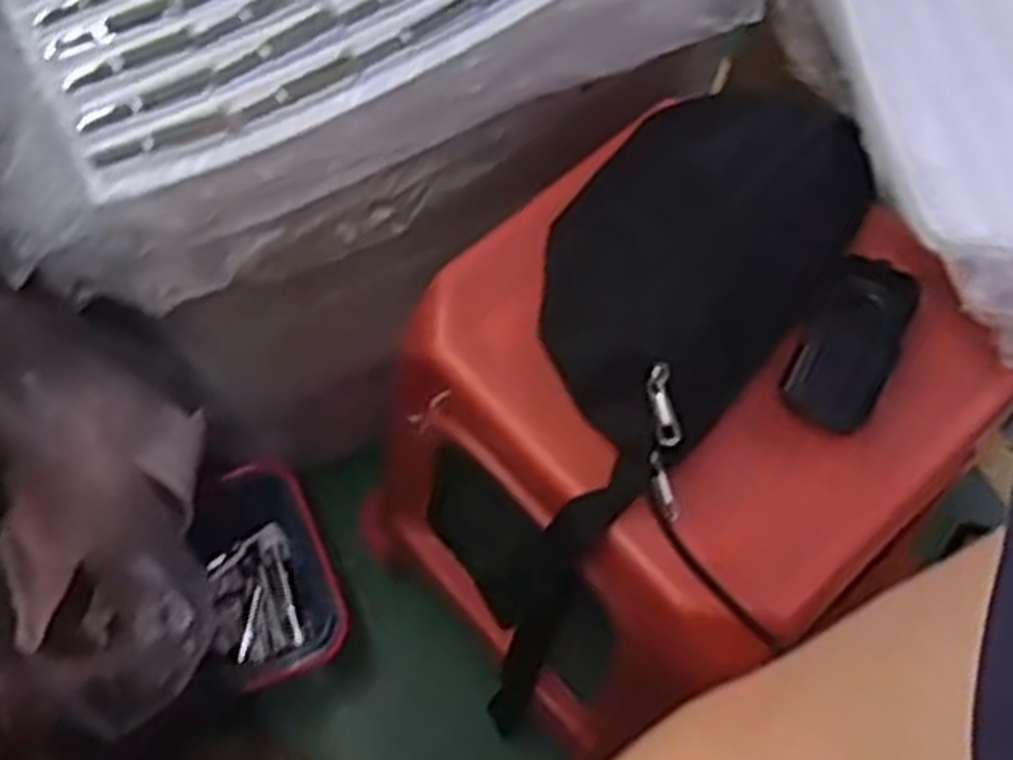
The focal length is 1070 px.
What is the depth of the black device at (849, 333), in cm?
63.0
